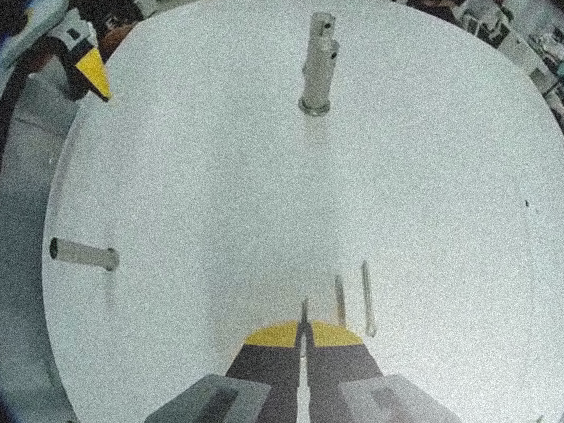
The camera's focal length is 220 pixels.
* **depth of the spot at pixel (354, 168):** 157 mm
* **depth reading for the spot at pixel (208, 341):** 124 mm
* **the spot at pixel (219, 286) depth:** 135 mm
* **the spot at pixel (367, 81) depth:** 186 mm
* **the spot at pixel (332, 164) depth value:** 158 mm
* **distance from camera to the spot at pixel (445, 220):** 145 mm
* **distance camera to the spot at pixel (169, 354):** 120 mm
